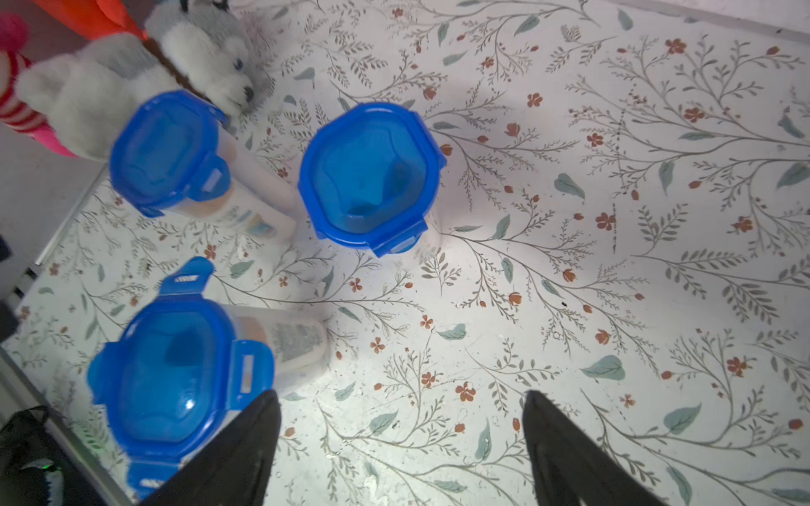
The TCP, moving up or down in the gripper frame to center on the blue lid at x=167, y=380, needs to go 4.8 centimeters down.
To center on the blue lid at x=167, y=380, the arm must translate left.
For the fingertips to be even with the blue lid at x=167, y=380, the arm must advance 4.9 centimeters.
